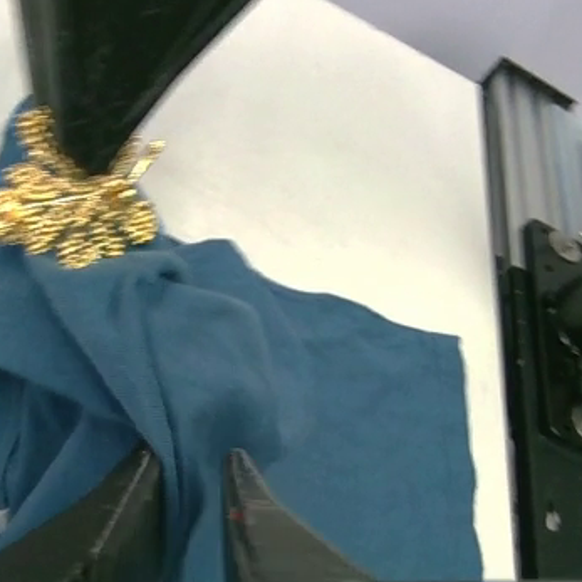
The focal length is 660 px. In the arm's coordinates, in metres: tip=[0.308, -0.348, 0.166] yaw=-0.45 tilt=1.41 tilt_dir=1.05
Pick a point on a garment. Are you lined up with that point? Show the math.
Garment: at (17, 388)
Going straight down, the gripper lands at: (190, 462)
Error right in the image ≈ -0.039 m
Error up in the image ≈ 0.020 m
Image right, in the arm's axes = (cos(yaw), sin(yaw)) = (cos(-0.45), sin(-0.45)) = (0.900, -0.435)
Image up, in the arm's axes = (-sin(yaw), cos(yaw)) = (0.435, 0.900)
Move = error right × image right + error up × image up = -0.039 × (0.900, -0.435) + 0.020 × (0.435, 0.900) = (-0.026, 0.035) m
Target = tip + move = (0.308, -0.348) + (-0.026, 0.035) = (0.282, -0.313) m
Length of the move = √((-0.026)² + 0.035²) = 0.044 m
Lined up (within 0.02 m)? 0.044 ≥ 0.02, so no
